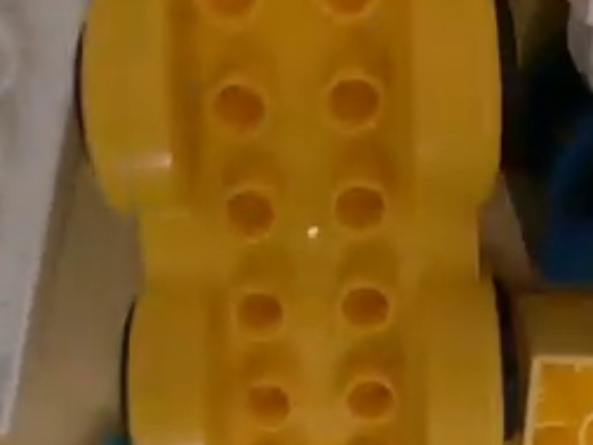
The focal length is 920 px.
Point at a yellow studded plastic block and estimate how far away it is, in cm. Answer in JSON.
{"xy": [295, 90], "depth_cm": 13.6}
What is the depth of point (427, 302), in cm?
14.5
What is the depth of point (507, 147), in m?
0.14
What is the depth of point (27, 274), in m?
0.15
